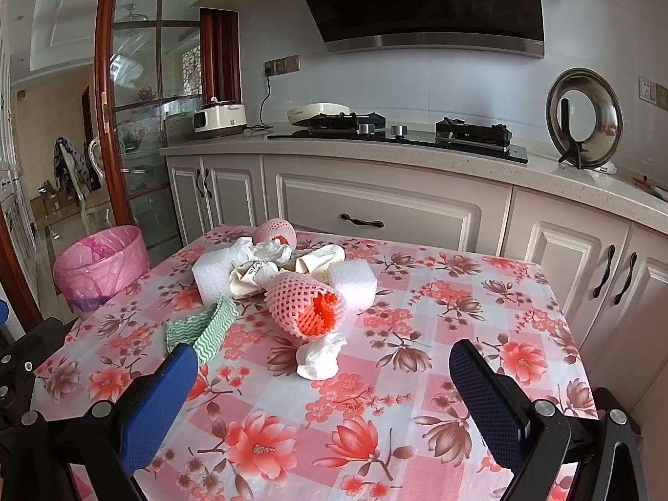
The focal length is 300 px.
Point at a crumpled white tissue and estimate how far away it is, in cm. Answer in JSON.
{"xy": [320, 354], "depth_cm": 31.5}
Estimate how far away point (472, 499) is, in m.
0.183
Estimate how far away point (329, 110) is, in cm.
106.1
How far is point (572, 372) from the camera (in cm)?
28.3
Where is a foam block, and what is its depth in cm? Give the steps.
Location: (352, 283)
Endpoints: (341, 261), (369, 307)
Span in the image = √((369 - 341)² + (307 - 261)²) = 54 px
Physical span ≈ 8.2 cm
Depth = focal length × physical span / span in the image = 300 × 8.2 / 54 = 45.6 cm
